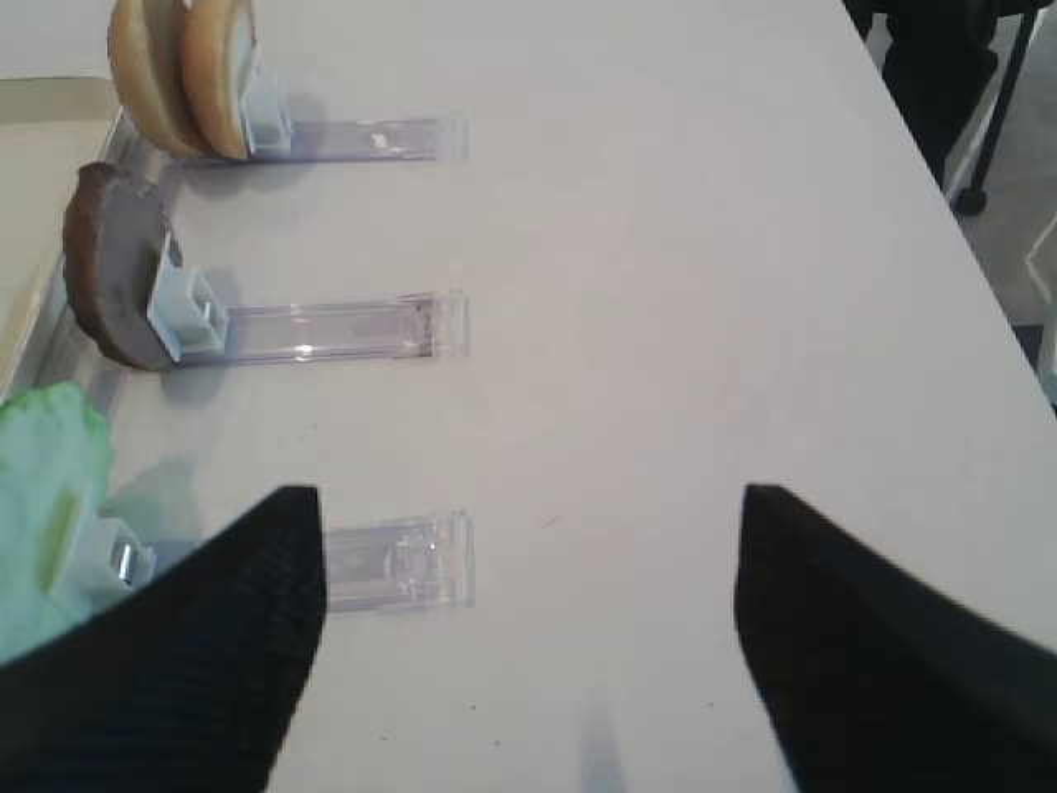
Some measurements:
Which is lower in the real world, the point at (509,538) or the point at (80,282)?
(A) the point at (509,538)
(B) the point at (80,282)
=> A
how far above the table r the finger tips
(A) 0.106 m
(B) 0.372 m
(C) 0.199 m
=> C
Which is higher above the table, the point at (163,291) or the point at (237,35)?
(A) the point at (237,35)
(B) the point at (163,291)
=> A
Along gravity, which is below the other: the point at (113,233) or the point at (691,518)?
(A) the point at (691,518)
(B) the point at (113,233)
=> A
